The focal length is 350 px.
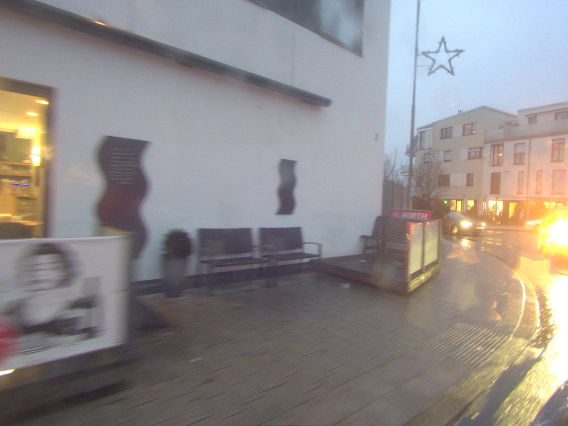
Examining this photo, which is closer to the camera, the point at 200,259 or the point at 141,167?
the point at 141,167

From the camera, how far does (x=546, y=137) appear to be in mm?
36550

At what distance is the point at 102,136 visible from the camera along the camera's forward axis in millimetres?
4589

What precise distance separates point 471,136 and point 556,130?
8.99 metres

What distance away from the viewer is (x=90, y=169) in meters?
4.54

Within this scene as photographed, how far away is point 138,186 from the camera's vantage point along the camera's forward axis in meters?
4.90

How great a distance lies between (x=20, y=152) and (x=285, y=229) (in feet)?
13.4

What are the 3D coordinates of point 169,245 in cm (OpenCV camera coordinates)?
(-156, 43, 487)

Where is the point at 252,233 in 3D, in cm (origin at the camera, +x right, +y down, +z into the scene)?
(-55, 35, 614)

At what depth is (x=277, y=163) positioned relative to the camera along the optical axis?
6.50 meters

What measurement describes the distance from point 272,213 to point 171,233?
6.80 ft

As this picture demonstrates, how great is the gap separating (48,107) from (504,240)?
17.8m

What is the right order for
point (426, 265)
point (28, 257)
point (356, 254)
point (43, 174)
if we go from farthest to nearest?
point (356, 254) → point (426, 265) → point (43, 174) → point (28, 257)

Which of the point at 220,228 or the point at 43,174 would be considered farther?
the point at 220,228

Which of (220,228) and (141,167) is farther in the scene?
(220,228)

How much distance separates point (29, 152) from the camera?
4206 mm

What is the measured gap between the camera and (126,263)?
4.87 meters

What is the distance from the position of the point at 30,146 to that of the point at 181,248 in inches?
82.8

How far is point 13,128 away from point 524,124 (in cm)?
4653

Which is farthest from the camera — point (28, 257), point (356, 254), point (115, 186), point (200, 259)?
point (356, 254)

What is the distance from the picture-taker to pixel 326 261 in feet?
22.9

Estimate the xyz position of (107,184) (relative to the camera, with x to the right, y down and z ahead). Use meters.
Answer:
(-2.32, -0.36, 4.66)

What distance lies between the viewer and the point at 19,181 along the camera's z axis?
162 inches
